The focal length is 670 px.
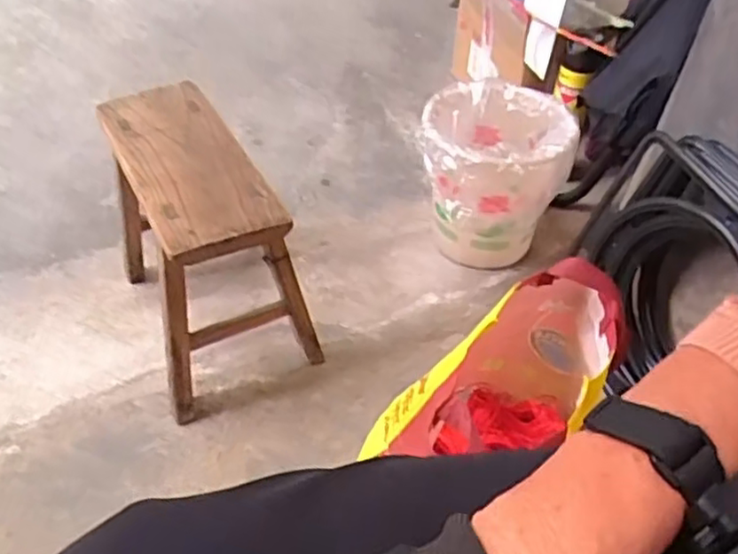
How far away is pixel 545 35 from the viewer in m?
1.064

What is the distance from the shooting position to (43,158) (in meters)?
1.242

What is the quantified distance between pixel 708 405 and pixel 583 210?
0.922 meters

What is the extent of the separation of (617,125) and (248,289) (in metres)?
0.597

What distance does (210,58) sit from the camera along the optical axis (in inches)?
54.38

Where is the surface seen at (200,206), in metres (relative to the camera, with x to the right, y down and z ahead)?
(-0.186, -0.078, 0.741)

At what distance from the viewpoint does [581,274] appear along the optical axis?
69.1 centimetres

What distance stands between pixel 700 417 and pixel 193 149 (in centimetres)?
69.6

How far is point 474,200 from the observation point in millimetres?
967

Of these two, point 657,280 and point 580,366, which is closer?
point 580,366

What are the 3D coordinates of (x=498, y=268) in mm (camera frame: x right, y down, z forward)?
(205, -13, 1065)

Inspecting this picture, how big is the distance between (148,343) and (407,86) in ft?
2.546

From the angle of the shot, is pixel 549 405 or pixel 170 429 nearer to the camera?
pixel 549 405

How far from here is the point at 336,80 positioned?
55.04 inches

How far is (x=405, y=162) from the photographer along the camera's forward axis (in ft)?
4.072

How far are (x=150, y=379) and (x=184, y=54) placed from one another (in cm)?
75.0

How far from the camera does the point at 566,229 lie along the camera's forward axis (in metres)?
1.120

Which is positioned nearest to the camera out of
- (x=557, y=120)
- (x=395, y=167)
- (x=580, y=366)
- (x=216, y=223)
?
(x=216, y=223)

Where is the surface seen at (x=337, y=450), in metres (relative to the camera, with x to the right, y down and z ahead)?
(-0.041, 0.223, 0.863)

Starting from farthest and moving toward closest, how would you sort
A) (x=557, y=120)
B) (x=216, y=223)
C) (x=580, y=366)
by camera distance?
1. (x=557, y=120)
2. (x=580, y=366)
3. (x=216, y=223)

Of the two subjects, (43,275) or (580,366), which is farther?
(43,275)

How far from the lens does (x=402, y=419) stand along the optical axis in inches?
28.68

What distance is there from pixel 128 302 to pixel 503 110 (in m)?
0.643
